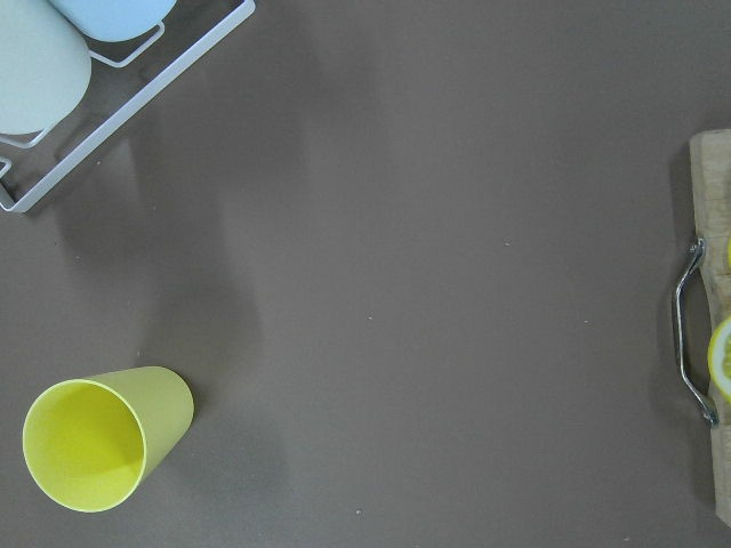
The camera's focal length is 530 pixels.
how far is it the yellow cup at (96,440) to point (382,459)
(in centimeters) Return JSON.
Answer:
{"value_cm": 18.6}
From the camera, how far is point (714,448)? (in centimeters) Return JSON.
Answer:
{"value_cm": 32.3}
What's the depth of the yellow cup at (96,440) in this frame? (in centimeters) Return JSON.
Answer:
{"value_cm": 34.2}
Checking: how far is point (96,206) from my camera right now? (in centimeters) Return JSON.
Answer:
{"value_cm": 37.5}
